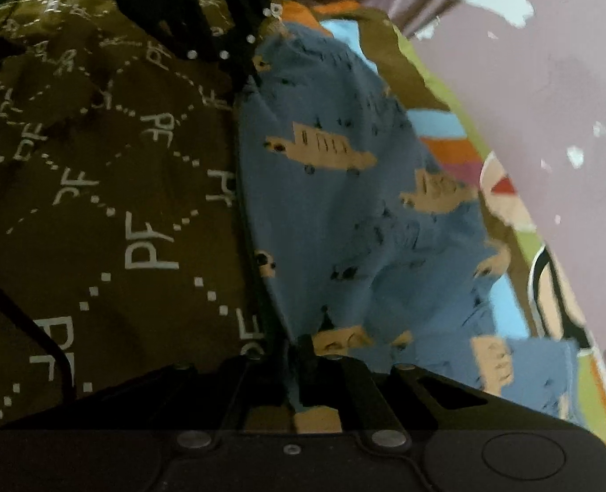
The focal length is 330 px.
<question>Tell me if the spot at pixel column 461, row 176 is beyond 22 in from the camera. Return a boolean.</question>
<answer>False</answer>
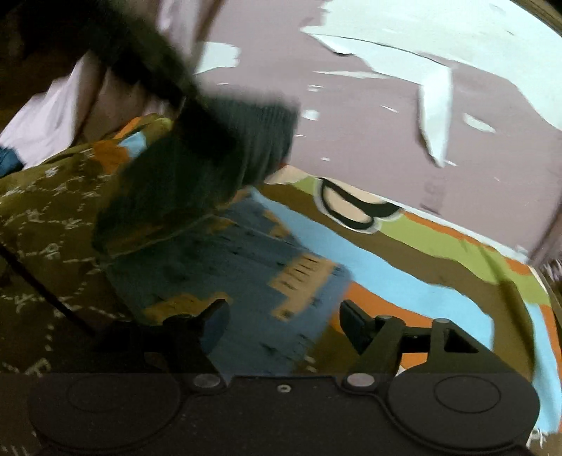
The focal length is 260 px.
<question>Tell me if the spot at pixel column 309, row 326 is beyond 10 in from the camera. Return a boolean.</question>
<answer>False</answer>
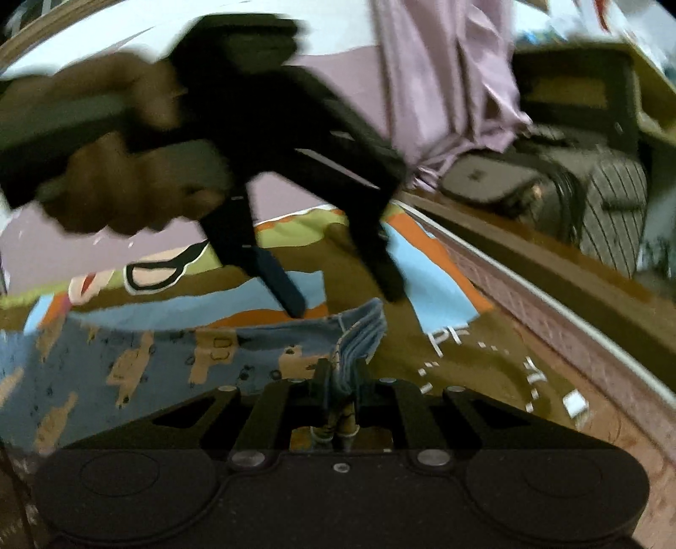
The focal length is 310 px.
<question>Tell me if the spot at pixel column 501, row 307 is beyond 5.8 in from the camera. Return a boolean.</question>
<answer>True</answer>
